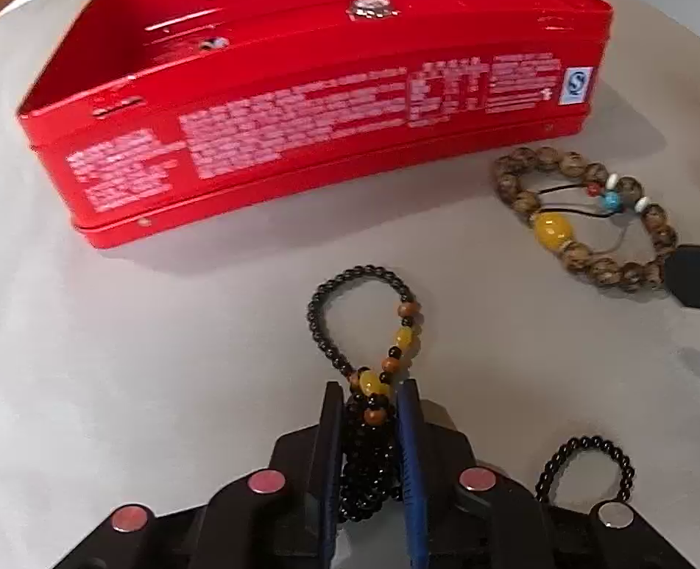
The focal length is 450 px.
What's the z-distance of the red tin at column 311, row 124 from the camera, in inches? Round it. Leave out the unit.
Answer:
6
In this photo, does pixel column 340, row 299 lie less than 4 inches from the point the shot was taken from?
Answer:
Nope.
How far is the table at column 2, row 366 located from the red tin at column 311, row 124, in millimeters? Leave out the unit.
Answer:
151
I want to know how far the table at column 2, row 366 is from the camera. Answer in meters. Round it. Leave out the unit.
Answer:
0.13
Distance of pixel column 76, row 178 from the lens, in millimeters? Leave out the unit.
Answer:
136
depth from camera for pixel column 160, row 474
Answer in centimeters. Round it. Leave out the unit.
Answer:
11
